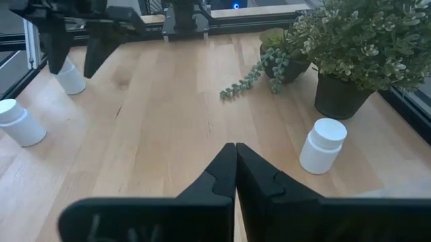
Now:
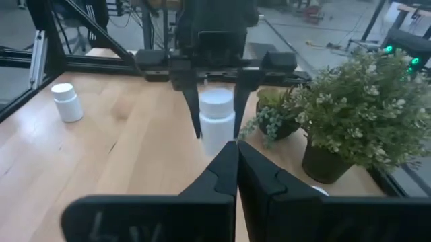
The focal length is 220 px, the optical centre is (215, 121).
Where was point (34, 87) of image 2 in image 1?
[34, 67]
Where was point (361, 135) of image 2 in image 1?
[377, 52]
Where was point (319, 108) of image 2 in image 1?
[326, 30]
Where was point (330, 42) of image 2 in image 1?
out of view
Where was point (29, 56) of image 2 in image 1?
[23, 37]
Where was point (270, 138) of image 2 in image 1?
[277, 80]
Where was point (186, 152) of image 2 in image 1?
[192, 107]
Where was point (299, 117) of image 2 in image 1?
[305, 47]
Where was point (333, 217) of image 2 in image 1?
on the gripper
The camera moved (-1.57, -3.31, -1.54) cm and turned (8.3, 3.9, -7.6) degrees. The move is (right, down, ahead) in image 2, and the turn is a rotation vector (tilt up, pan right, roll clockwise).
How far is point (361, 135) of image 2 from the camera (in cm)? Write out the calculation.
Same point in image 1: (377, 52)
Lens distortion: small
Corrected for the turn = (377, 52) rotated by (-8.3, -3.9, 7.6) degrees = (356, 107)
Parallax in y = 107 − 135 = -28 px
Pixels from centre = 107 − 121 = -14 px
Depth = (focal length × move down − pixels from centre × move ahead) / parallax = (220 × (-3.31) − (-14) × (-1.54)) / (-28) = (-728.2 − 21.56) / (-28) = -749.76 / (-28) = 26.8 cm
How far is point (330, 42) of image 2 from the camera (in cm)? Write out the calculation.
Same point in image 1: out of view, so can't triangulate
Depth by eye ≈ 401.1 cm
